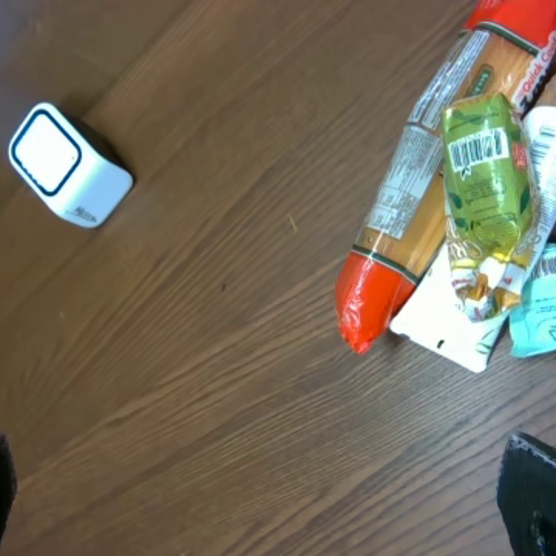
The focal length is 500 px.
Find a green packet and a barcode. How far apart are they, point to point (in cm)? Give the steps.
Green packet: pixel (490, 178), depth ~ 30.4 cm
Barcode: pixel (476, 149), depth ~ 31.0 cm
Gap across the image ~ 2.0 cm
Depth gap = 31.0 - 30.4 = 0.6 cm
Straight-line distance = sqrt(gap across the image**2 + depth gap**2) = sqrt(2.0**2 + 0.6**2) = 2.1 cm
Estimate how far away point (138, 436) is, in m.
0.534
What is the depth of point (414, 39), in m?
0.440
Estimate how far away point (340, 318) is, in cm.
36.9
